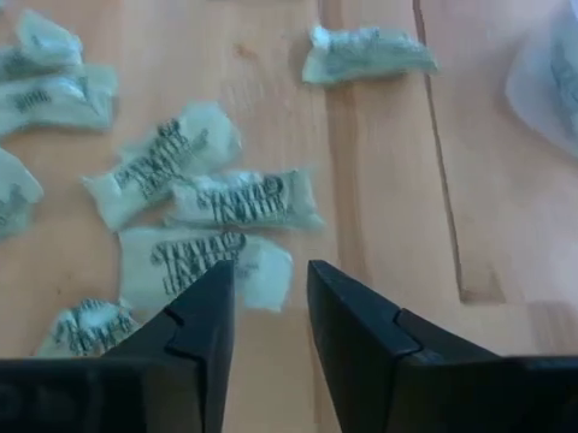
Operator: Should a planner that only sees the right half of the picture be able to grasp the pale green-and-white wrapper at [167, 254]?
Robot: no
Operator: If the pinched packet at [371, 52] is going to bump into the pale green-and-white wrapper by moving sideways, it has to move which way in the picture, right or left?
Robot: left
Operator: Using top-left origin pixel coordinates, which of the pinched packet at [371, 52] or the pale green-and-white wrapper has the minimum vertical coordinate?
Robot: the pinched packet
